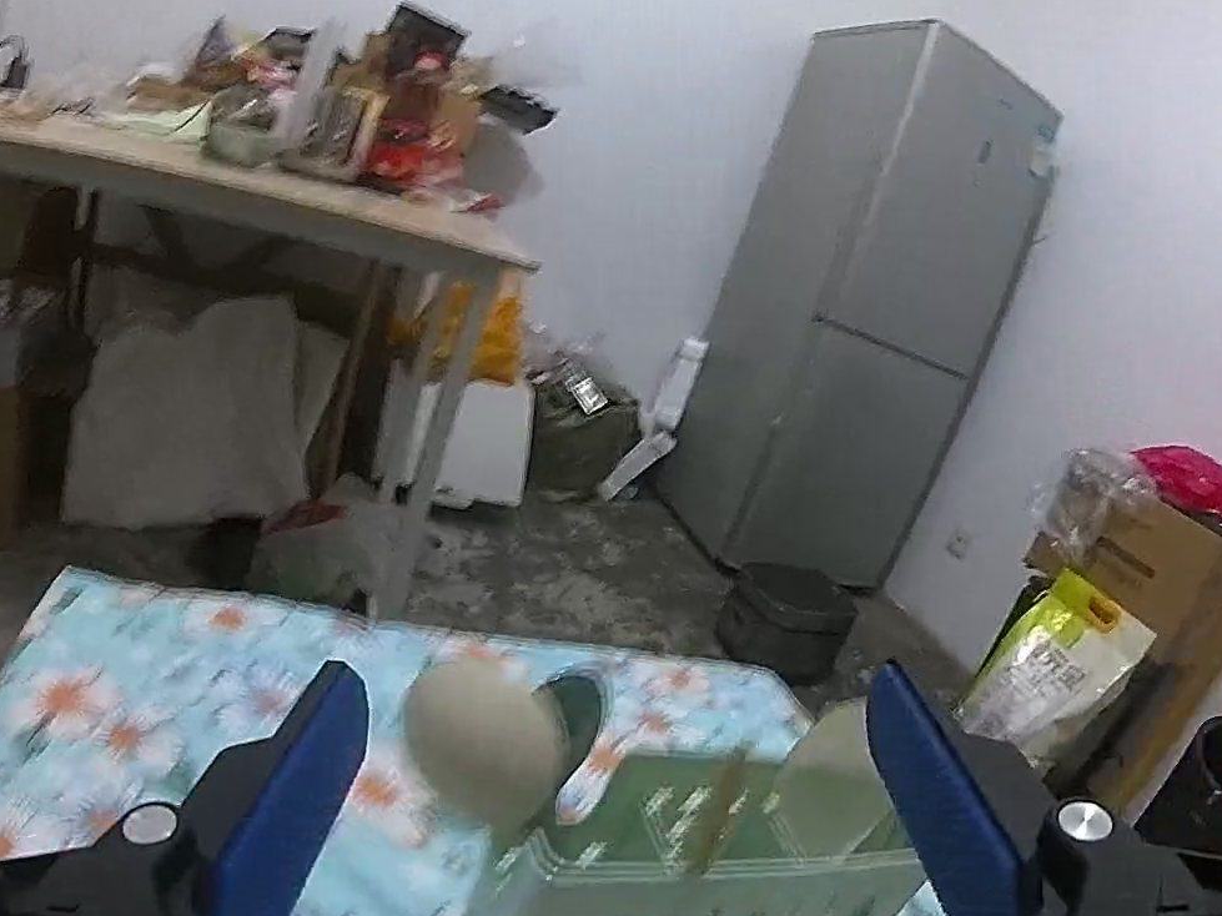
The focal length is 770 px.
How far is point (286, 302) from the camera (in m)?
1.420
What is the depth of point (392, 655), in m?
0.455
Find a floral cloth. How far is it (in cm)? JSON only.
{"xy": [142, 716], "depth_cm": 33.0}
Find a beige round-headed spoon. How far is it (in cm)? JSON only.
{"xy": [479, 741], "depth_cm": 22.6}
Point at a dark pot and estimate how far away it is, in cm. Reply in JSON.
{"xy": [785, 617], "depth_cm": 157.8}
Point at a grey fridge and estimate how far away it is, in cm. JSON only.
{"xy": [879, 305], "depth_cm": 190.2}
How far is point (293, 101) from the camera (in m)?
1.169
